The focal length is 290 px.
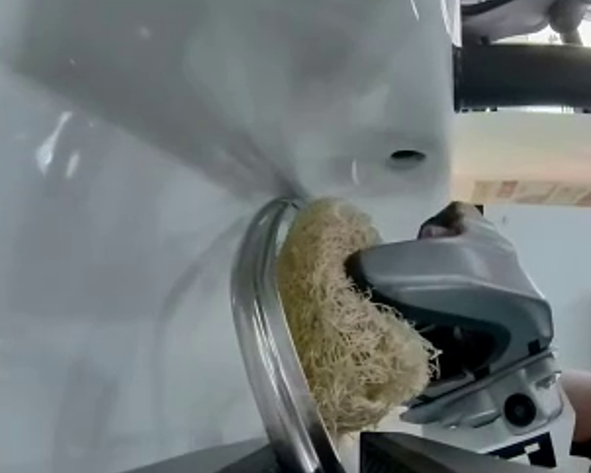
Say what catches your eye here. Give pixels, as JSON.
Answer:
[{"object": "scrubber", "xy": [335, 309]}]

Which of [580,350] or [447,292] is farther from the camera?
[580,350]

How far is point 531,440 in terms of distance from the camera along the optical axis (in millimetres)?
106

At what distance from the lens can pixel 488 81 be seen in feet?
0.49

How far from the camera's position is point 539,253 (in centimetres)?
276.4

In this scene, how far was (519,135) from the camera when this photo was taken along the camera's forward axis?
0.736 feet

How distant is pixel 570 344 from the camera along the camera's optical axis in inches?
93.57

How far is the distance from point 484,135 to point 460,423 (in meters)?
0.24

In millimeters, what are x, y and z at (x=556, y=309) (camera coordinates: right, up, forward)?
(2928, -713, 2539)

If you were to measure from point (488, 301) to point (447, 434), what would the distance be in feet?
0.32

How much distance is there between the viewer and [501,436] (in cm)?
11.1

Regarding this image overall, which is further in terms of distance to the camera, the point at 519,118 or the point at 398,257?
the point at 519,118

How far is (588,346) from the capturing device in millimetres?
2281

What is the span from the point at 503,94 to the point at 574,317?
388.5 cm

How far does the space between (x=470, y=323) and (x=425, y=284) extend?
1.25 inches

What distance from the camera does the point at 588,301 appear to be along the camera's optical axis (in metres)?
2.40

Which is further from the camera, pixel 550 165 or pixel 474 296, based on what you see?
pixel 550 165

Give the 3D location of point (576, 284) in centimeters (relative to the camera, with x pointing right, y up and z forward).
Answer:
(317.5, -41.0, 250.8)
